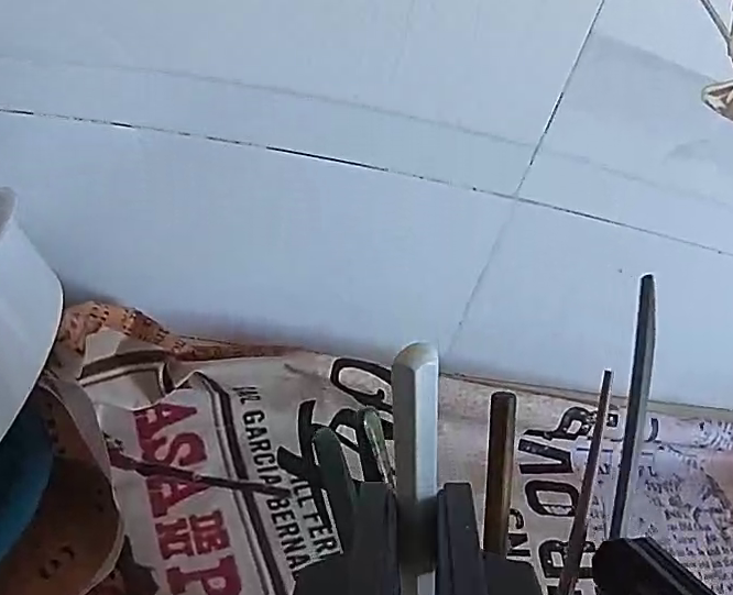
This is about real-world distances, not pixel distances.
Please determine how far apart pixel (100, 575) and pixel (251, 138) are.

About 8.5 inches.

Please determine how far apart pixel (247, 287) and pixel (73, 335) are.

About 4.5 inches.

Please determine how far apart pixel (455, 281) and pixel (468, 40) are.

About 5.4 inches.

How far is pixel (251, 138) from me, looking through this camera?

About 12.3 inches.

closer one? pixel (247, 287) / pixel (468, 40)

Pixel (468, 40).

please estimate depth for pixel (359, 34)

About 11.1 inches.

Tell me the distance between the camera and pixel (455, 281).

About 14.7 inches.

